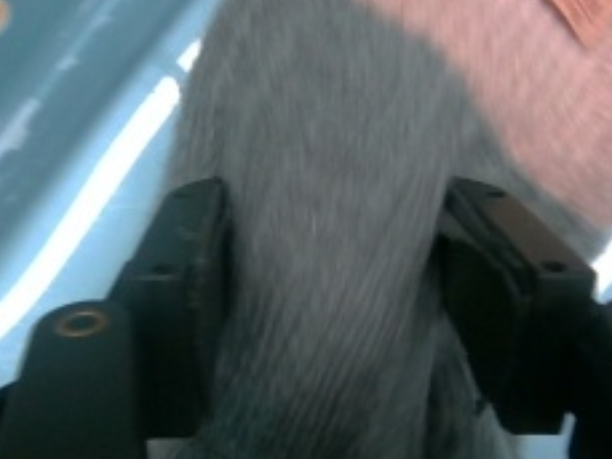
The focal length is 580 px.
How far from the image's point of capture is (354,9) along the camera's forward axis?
0.122 m

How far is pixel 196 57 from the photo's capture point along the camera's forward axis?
0.421 feet

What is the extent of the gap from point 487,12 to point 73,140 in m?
0.099

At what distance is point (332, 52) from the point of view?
0.120 meters

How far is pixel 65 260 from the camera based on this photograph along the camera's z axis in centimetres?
13.9

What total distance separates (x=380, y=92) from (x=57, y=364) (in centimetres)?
8.0

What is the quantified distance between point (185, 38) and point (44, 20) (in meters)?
0.032

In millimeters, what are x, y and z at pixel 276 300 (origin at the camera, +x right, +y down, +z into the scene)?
(-5, 13, 103)

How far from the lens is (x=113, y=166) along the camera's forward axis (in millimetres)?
140

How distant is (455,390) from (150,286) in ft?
0.211

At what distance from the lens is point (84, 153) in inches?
5.51

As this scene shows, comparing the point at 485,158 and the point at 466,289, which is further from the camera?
the point at 485,158

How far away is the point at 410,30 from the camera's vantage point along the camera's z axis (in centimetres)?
12.1

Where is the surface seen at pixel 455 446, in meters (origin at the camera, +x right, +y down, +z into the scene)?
(0.029, 0.042, 0.112)

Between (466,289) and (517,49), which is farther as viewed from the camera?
(517,49)

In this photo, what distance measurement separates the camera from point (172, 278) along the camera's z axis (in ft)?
0.250

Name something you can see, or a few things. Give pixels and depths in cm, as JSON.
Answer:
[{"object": "pink cloth", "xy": [586, 65], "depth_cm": 12.0}, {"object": "grey cloth", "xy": [332, 249], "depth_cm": 10.4}]

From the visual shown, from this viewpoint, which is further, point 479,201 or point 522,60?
point 522,60
